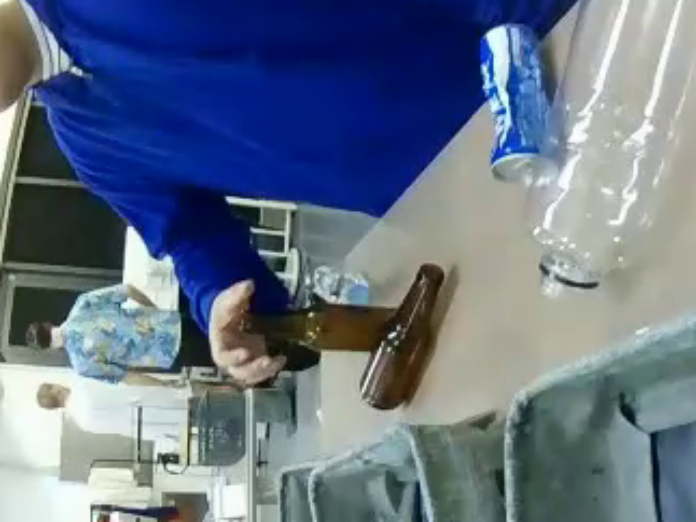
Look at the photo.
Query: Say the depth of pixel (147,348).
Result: about 406.7 centimetres
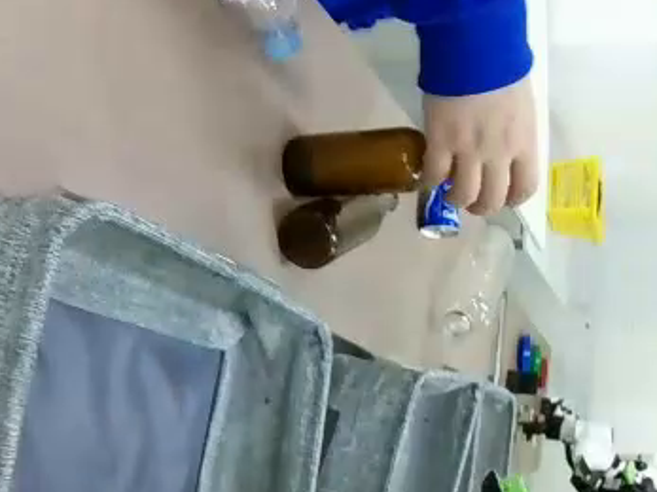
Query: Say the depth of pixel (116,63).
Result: about 40.1 centimetres
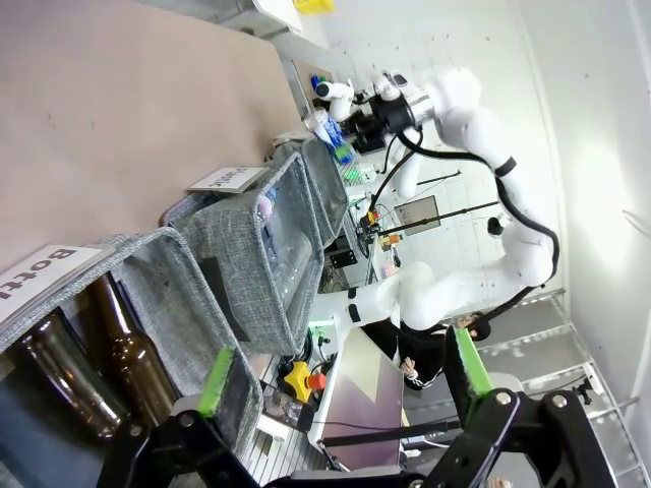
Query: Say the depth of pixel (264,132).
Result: about 78.0 centimetres
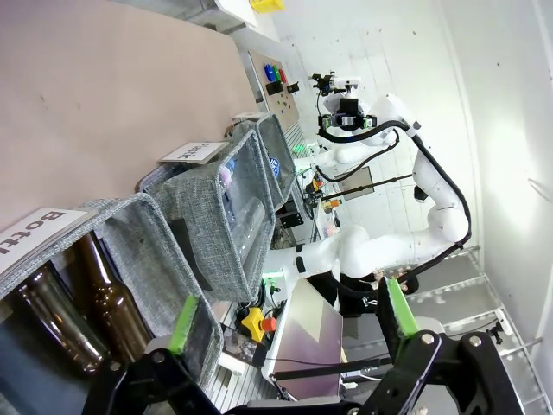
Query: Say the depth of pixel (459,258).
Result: about 388.4 centimetres
